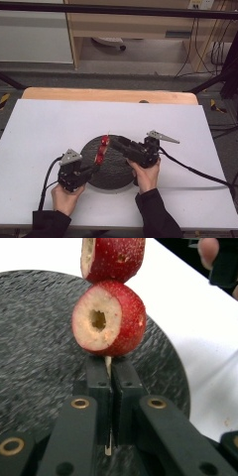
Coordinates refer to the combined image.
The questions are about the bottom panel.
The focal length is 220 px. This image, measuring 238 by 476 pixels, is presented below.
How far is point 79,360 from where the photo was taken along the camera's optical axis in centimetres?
18.0

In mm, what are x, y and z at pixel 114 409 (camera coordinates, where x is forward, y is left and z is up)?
(84, 2, -20)

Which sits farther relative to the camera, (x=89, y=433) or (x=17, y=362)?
(x=17, y=362)

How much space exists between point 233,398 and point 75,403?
227 millimetres

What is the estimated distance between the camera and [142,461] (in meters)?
0.073

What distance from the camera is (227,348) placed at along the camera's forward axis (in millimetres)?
318

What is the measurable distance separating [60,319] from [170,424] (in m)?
0.161

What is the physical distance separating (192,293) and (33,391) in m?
0.347

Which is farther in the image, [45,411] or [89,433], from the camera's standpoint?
[45,411]

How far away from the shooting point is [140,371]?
0.198 metres

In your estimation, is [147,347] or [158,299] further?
[158,299]

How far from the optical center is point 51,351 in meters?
0.172

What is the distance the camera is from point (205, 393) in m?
0.237

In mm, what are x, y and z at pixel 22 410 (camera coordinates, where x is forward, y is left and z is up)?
(127, 61, -34)

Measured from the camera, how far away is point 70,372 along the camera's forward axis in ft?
0.551

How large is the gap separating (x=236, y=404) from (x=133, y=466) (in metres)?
0.163

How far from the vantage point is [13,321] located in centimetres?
16.9
